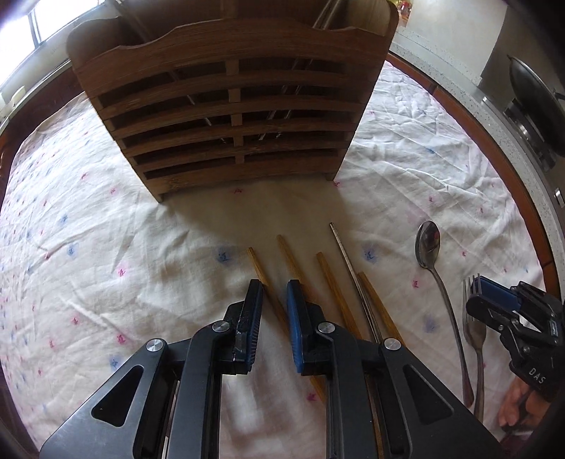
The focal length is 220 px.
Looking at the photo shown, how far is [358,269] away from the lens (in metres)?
0.13

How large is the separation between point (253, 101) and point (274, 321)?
118 millimetres

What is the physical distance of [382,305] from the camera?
12.1 cm

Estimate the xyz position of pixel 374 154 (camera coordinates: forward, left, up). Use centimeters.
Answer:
(18.0, -9.7, 7.3)

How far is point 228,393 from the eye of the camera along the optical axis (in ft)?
0.32

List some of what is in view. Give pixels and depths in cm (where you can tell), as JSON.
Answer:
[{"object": "dark pan", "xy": [537, 106]}, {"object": "metal chopstick", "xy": [348, 261], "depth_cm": 13.3}, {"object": "slatted wooden utensil holder", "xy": [230, 106], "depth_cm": 9.3}]

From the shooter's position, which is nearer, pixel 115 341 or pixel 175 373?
pixel 175 373

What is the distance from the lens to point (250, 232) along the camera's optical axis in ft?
0.46

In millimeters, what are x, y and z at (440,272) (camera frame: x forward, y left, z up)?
(134, -136, -33)

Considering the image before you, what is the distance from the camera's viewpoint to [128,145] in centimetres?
9.7

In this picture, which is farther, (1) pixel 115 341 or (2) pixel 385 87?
(2) pixel 385 87

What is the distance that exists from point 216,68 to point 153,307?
13.4cm

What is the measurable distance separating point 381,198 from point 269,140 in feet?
0.33

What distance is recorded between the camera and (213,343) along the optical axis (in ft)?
0.23

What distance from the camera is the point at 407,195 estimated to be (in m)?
0.16

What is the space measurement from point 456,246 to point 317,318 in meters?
0.16

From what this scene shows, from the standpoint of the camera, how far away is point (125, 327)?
10.8 centimetres

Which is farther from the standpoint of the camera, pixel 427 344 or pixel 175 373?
pixel 427 344
